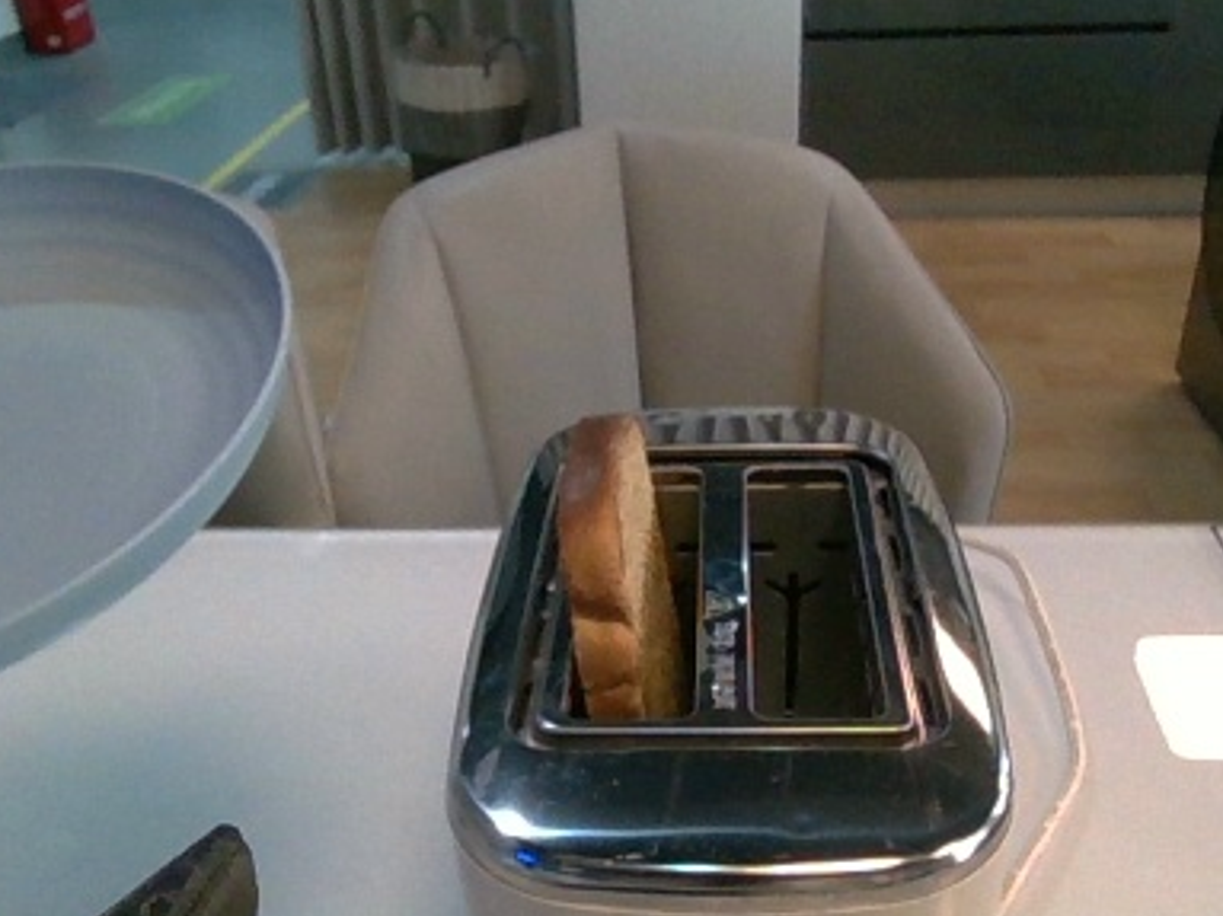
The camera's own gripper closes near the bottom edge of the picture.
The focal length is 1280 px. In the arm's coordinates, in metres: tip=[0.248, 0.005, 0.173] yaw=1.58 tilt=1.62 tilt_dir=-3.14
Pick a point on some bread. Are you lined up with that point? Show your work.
Bread: at (617, 569)
Going straight down, the gripper lands: below the image
Error right in the image ≈ -0.026 m
Error up in the image ≈ 0.251 m
Image right, in the arm's axes = (cos(yaw), sin(yaw)) = (cos(1.58), sin(1.58)) = (-0.009, 1.000)
Image up, in the arm's axes = (-sin(yaw), cos(yaw)) = (-1.000, -0.009)
Move = error right · image right + error up · image up = -0.026 · (-0.009, 1.000) + 0.251 · (-1.000, -0.009) = (-0.251, -0.028) m
Target = tip + move = (0.248, 0.005) + (-0.251, -0.028) = (-0.003, -0.023) m
Length of the move = √((-0.251)² + (-0.028)²) = 0.253 m
Lined up (within 0.02 m)? 0.253 ≥ 0.02, so no
